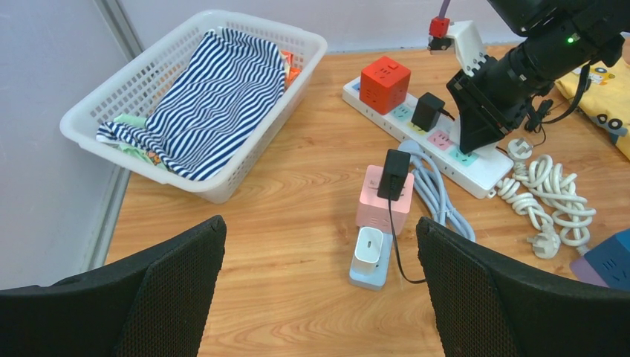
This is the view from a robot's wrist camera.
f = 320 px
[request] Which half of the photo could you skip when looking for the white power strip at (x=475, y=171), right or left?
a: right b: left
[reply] b
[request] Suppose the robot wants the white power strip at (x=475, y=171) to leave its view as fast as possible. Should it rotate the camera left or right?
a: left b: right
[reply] a
